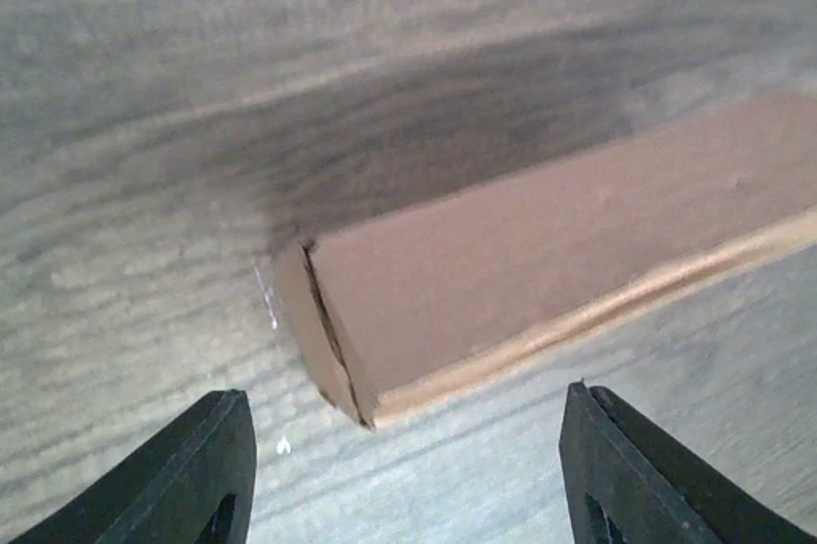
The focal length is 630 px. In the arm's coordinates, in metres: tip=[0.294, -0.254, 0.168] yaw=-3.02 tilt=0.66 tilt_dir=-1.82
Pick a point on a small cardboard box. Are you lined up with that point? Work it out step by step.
Small cardboard box: at (415, 303)
Where the gripper would land if lowered straight down: (363, 394)
Gap right in the picture ~ 0.014 m
Gap up in the picture ~ 0.018 m
Picture right, in the arm's axes = (cos(yaw), sin(yaw)) = (cos(-3.02), sin(-3.02)) = (-0.993, -0.121)
Picture up, in the arm's axes = (-sin(yaw), cos(yaw)) = (0.121, -0.993)
Move = gap right * picture right + gap up * picture up = 0.014 * (-0.993, -0.121) + 0.018 * (0.121, -0.993) = (-0.012, -0.020) m
Target = tip + move = (0.294, -0.254) + (-0.012, -0.020) = (0.282, -0.274) m
Length of the move = sqrt((-0.012)**2 + (-0.020)**2) = 0.023 m
Lined up (within 0.02 m)? 0.023 >= 0.02, so no
